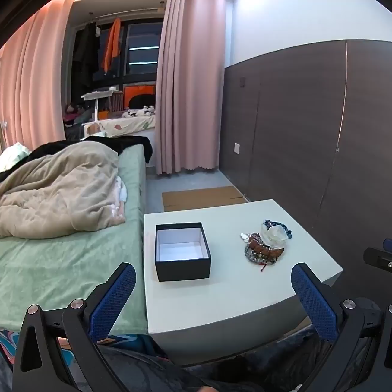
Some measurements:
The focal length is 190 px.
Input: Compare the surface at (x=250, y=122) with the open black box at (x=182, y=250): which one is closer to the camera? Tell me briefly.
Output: the open black box at (x=182, y=250)
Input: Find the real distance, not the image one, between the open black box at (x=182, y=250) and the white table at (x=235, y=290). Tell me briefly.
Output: Looks like 0.15 metres.
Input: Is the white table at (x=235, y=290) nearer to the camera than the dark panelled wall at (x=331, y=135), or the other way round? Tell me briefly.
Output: The white table is in front.
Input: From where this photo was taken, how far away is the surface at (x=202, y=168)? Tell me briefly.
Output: Looks like 2.20 metres.
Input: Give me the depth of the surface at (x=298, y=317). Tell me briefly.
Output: Roughly 0.40 metres from the viewpoint.
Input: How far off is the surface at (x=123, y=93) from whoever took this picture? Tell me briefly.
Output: 2.16 metres or so.
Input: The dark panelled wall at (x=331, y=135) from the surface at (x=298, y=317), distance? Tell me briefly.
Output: Approximately 0.75 metres.
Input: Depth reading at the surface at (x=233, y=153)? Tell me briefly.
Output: It's roughly 1.72 metres from the lens.
